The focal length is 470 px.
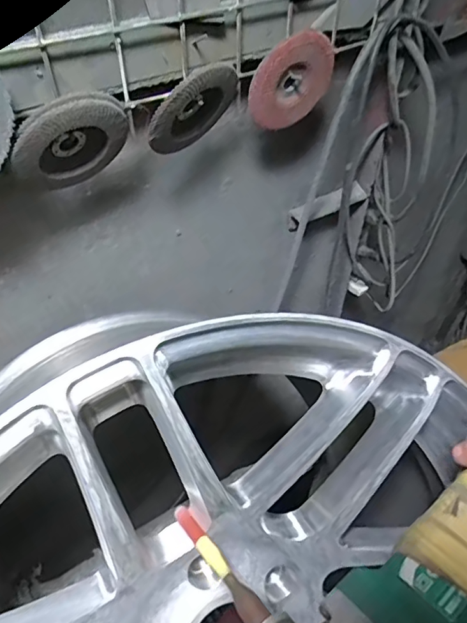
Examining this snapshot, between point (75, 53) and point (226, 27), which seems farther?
point (226, 27)

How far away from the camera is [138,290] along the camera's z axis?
0.567m

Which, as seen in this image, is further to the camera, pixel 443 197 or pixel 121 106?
pixel 443 197

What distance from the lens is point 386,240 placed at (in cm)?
68.4

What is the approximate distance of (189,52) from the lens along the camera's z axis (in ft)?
1.248

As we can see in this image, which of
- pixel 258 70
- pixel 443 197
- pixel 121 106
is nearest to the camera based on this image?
pixel 121 106

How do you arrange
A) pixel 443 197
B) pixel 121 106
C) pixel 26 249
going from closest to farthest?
1. pixel 121 106
2. pixel 26 249
3. pixel 443 197

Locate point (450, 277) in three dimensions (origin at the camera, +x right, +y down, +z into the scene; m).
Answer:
(0.558, -0.088, 1.199)

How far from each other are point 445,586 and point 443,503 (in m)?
0.045

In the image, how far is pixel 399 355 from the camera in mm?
319

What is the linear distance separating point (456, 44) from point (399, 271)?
435 millimetres

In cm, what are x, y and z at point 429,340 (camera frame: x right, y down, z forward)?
(59.3, 8.8, 140.7)

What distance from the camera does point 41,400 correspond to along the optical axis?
9.06 inches

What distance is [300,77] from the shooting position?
1.408 feet

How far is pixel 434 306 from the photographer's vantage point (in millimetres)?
1288

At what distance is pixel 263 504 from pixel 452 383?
0.527 ft

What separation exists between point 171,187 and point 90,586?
0.372 m

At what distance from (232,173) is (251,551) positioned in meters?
0.386

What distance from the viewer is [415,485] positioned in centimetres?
47.4

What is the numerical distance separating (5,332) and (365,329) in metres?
0.391

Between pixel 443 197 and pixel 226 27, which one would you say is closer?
pixel 226 27

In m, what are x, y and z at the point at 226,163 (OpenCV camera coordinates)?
(-0.008, -0.166, 0.520)

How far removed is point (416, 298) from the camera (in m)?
1.262
